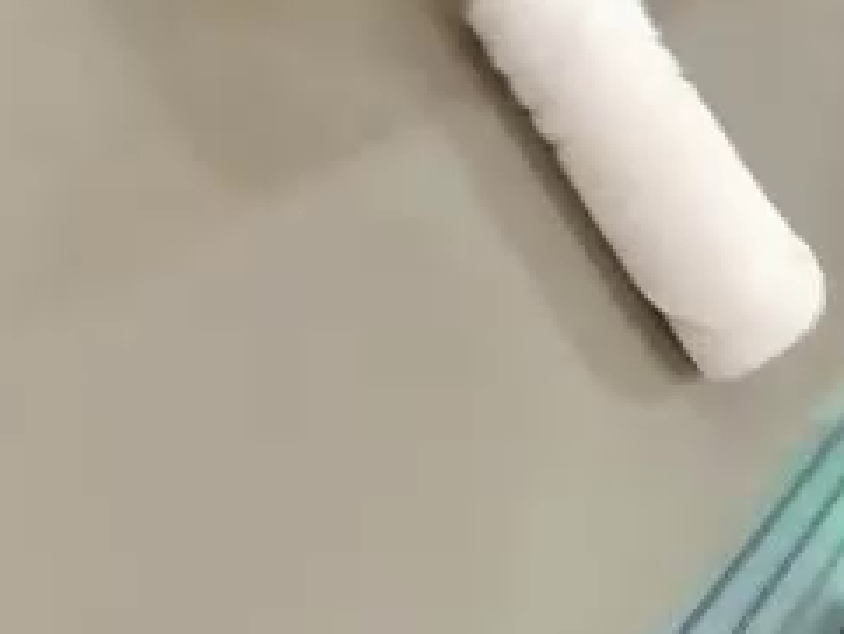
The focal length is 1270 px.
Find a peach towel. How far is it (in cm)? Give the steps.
Position in the image: (688, 222)
Opposite edges: (578, 189), (705, 108)
Span in pixels = √((705 - 578)² + (189 - 108)²) = 151 px
Physical span ≈ 6.7 cm
Depth = focal length · physical span / span in pixels = 1270 · 6.7 / 151 = 56.4 cm
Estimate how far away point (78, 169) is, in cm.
39.8
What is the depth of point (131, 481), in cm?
36.7
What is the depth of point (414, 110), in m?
0.531
